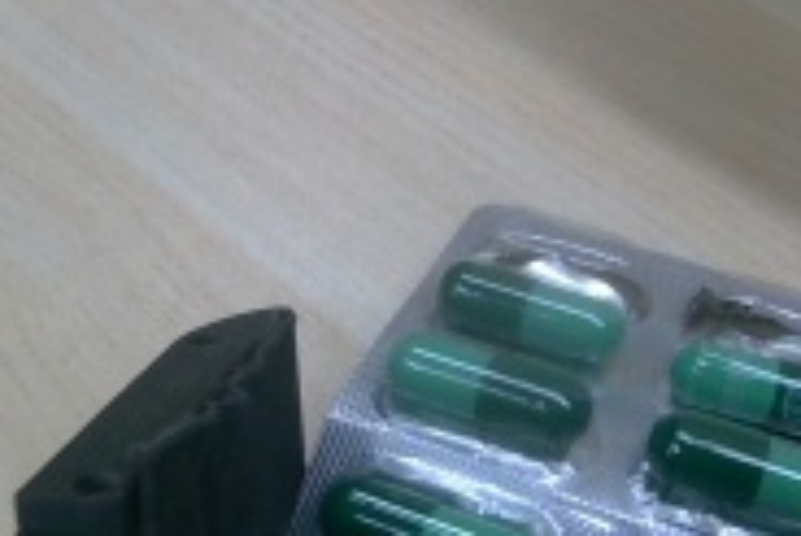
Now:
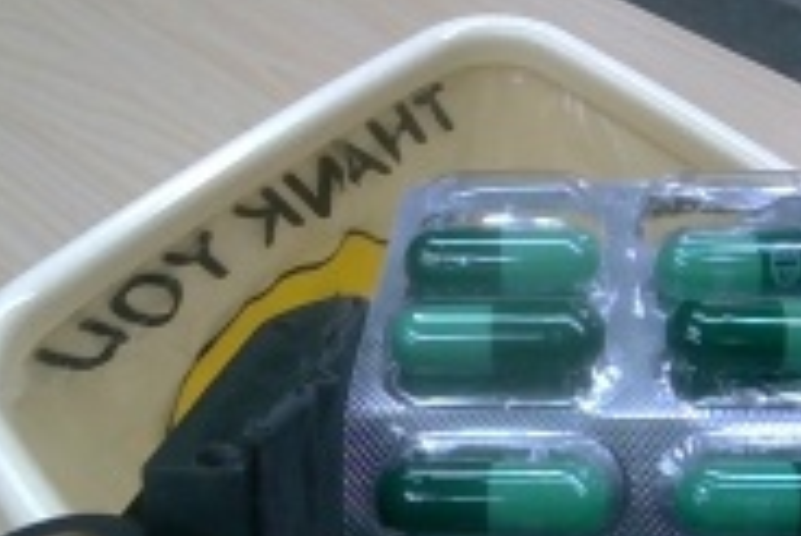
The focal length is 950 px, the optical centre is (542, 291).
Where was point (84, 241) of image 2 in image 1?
out of view
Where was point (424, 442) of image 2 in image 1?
moved
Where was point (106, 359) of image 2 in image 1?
out of view
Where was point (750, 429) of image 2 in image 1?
moved
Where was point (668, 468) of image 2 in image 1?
moved
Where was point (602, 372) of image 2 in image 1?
moved
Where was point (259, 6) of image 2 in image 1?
out of view
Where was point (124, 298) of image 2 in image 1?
out of view
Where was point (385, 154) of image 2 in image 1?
out of view
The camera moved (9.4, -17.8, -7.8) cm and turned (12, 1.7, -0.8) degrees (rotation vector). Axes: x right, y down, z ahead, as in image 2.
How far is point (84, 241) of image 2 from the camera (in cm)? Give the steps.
Same point in image 1: out of view, so can't triangulate
Depth by eye ≈ 18.5 cm
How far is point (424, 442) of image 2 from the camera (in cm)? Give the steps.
Same point in image 1: it moved, so can't triangulate
Depth by eye ≈ 8.0 cm
